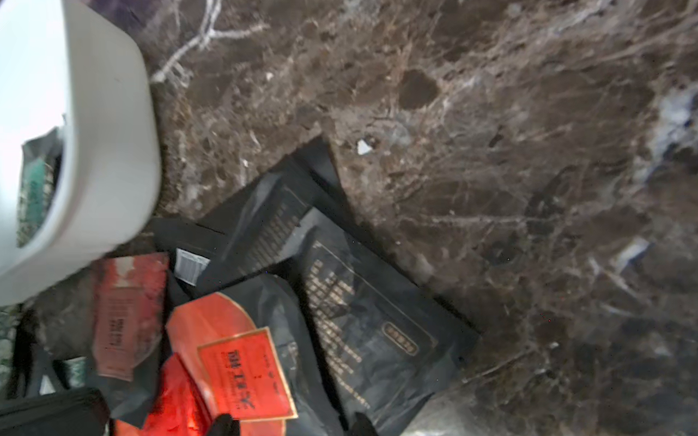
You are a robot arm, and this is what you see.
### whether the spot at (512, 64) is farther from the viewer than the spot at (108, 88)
No

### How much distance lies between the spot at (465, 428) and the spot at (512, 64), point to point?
They're about 4.9in apart.

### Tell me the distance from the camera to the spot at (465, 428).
The camera is 5.6in from the spot at (465, 428).

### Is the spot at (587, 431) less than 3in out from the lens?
No

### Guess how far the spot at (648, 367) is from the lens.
4.9in, roughly.

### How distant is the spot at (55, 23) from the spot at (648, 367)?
It comes to 10.8in.

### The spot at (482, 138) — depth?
5.8in, roughly.

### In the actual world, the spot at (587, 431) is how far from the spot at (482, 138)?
About 3.7in, straight-line.

